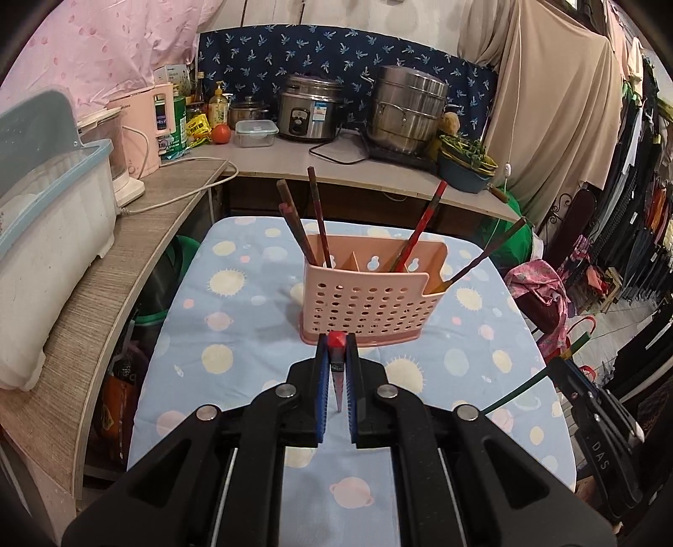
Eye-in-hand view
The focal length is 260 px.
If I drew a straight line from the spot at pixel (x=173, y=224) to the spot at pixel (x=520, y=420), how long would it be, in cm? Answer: ~68.8 cm
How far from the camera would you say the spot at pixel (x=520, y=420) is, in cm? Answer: ~28.5 cm
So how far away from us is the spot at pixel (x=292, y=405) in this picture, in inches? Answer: ~2.9 in
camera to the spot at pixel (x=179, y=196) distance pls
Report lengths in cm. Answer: ~47.0 cm
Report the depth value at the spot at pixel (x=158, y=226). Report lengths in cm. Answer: ~39.2 cm
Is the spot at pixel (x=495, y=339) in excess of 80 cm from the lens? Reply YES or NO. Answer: NO
